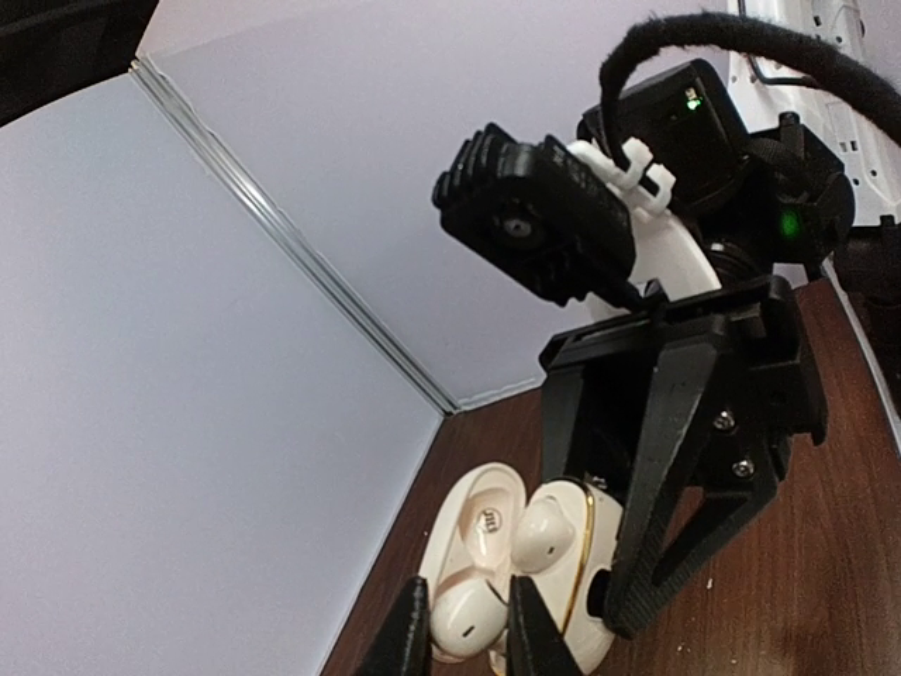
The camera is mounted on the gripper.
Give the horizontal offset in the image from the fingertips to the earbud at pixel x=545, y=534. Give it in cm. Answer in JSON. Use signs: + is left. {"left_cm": -2}
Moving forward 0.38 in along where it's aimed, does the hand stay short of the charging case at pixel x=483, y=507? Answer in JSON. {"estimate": true}
